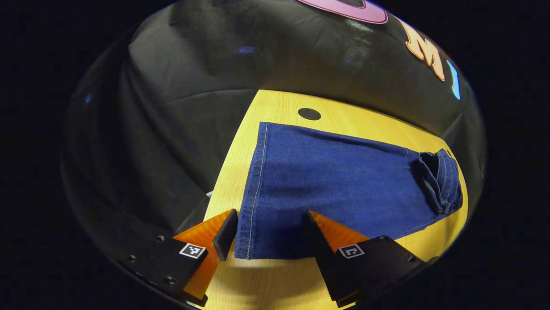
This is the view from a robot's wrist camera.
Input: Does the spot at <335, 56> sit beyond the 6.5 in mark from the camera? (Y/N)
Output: Y.
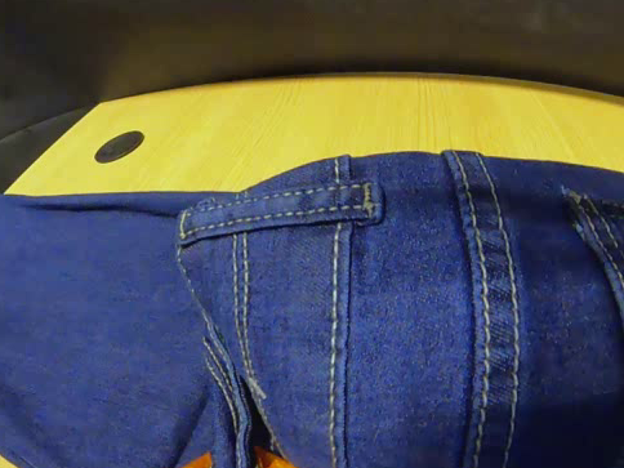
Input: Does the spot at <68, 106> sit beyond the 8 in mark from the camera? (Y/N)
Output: Y.
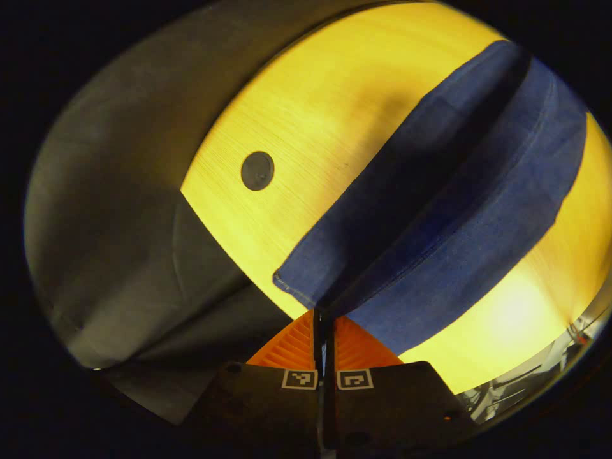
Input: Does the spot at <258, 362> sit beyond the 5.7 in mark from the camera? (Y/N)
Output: N.
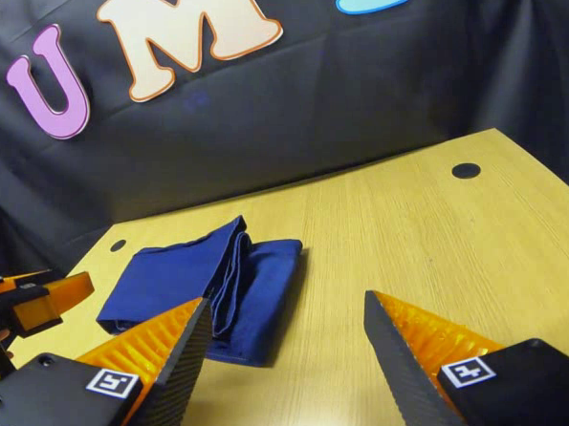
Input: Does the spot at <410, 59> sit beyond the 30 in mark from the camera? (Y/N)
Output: N.
